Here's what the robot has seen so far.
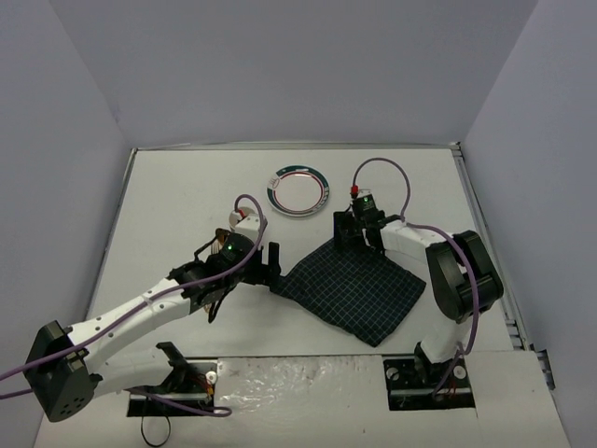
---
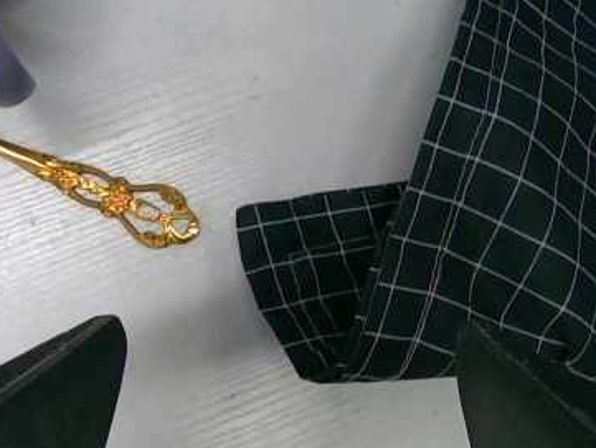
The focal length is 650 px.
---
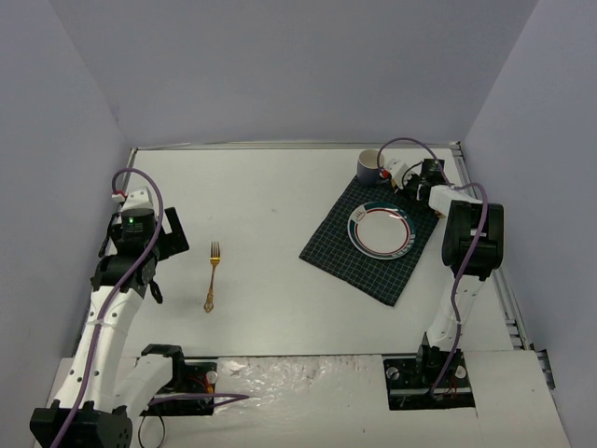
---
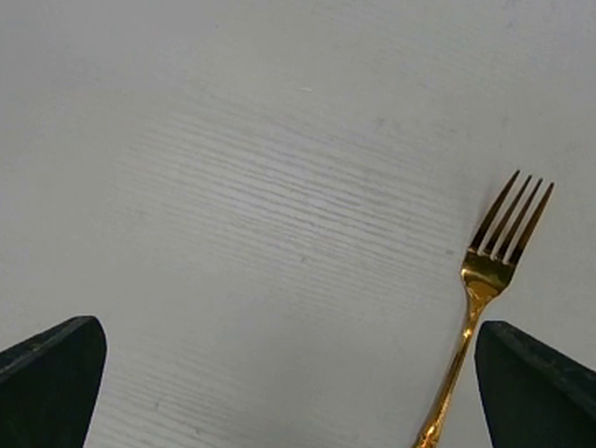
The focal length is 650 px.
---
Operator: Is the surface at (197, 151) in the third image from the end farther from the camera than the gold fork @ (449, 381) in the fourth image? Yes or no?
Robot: No
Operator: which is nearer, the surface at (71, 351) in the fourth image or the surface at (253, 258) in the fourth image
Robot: The surface at (71, 351) in the fourth image
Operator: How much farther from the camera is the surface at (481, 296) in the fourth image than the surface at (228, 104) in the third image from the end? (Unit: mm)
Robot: 58 millimetres
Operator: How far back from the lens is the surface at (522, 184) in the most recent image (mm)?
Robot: 332 millimetres
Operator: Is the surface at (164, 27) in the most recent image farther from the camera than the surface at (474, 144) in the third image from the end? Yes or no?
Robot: Yes
